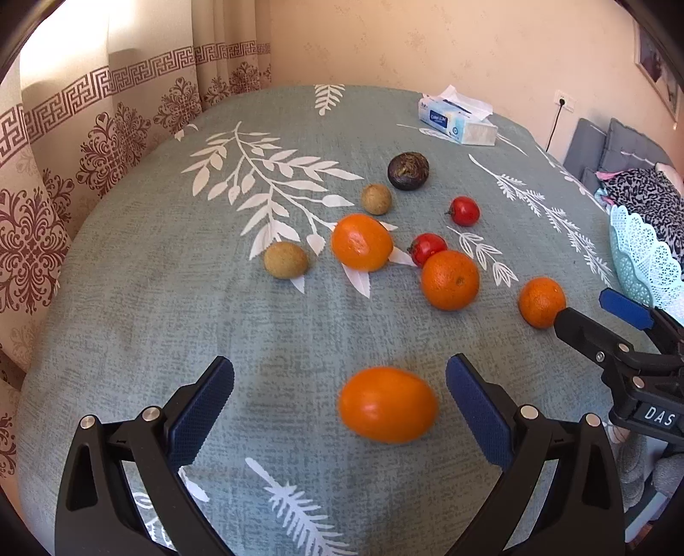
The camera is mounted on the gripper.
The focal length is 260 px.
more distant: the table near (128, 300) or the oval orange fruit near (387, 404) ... The table
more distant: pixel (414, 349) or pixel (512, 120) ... Pixel (512, 120)
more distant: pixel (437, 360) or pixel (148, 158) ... Pixel (148, 158)
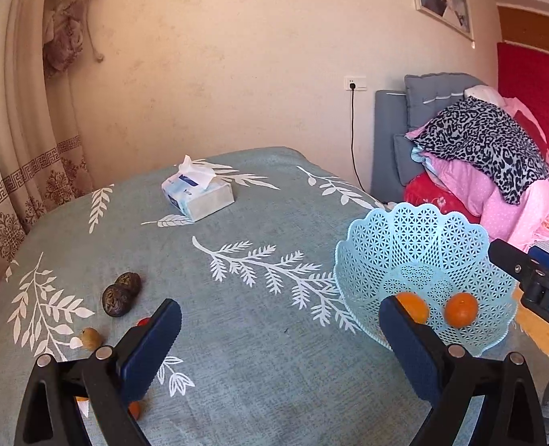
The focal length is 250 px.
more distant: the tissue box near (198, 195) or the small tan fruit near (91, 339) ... The tissue box
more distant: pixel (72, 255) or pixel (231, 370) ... Pixel (72, 255)
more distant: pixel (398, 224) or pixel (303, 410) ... Pixel (398, 224)
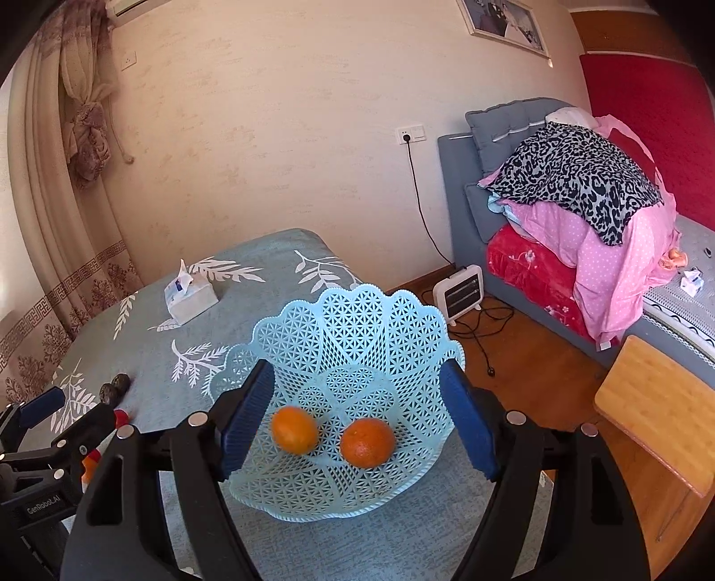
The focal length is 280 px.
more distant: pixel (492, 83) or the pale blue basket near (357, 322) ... Pixel (492, 83)
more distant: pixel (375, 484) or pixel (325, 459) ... Pixel (325, 459)
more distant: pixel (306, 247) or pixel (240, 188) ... Pixel (240, 188)
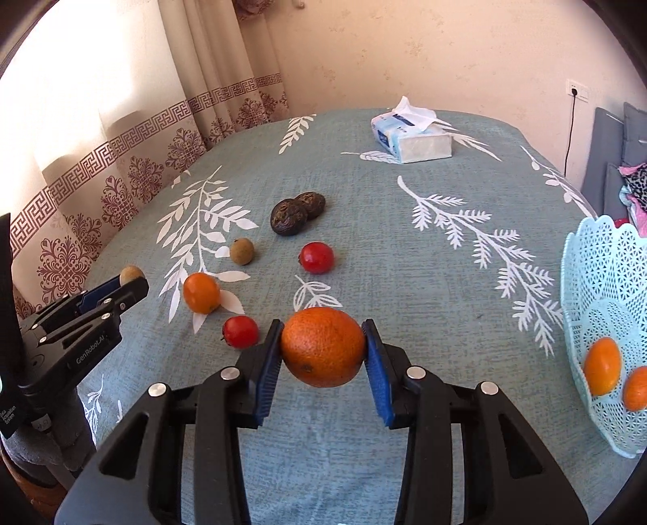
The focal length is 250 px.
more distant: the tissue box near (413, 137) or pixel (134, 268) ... The tissue box near (413, 137)
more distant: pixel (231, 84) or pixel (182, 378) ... Pixel (231, 84)
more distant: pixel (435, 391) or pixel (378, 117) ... Pixel (378, 117)
